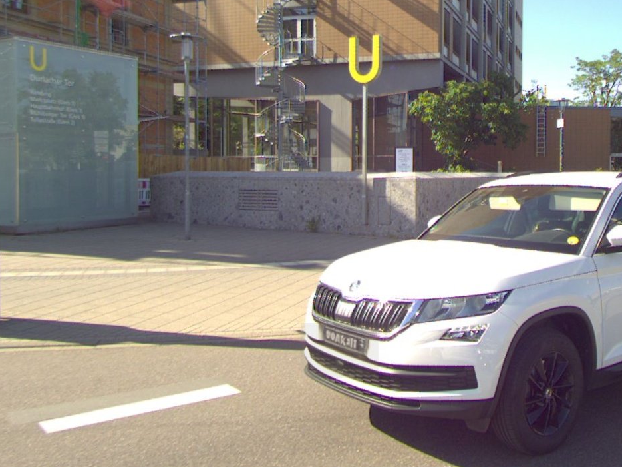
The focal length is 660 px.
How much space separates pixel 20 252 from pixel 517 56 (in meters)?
66.1

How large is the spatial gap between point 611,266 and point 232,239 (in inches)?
415

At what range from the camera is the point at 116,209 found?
1729 cm

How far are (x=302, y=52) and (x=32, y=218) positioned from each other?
81.9 feet

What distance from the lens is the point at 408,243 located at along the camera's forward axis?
4.84 m

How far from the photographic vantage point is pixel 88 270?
34.4ft

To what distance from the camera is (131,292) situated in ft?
29.2

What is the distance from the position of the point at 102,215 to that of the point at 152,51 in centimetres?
1756

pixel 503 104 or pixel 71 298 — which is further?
pixel 503 104

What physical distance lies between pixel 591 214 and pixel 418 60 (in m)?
34.1

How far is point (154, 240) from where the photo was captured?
13.8m

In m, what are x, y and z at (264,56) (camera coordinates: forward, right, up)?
(40.41, -2.82, 10.41)

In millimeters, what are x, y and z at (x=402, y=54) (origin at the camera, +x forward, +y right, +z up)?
(36768, 5254, 9762)

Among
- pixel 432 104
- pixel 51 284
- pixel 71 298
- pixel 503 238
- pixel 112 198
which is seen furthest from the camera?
pixel 432 104

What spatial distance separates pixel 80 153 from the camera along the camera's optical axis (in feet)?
53.4

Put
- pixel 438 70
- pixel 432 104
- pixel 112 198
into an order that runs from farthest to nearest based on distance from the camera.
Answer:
pixel 438 70 → pixel 432 104 → pixel 112 198

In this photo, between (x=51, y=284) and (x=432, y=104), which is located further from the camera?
(x=432, y=104)

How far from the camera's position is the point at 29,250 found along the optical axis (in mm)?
12444

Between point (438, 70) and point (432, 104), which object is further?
point (438, 70)

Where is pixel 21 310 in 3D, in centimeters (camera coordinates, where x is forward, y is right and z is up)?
(800, -326, -83)

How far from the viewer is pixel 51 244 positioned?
13363 millimetres

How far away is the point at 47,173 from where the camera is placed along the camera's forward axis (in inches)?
612

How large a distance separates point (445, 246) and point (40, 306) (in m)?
5.56
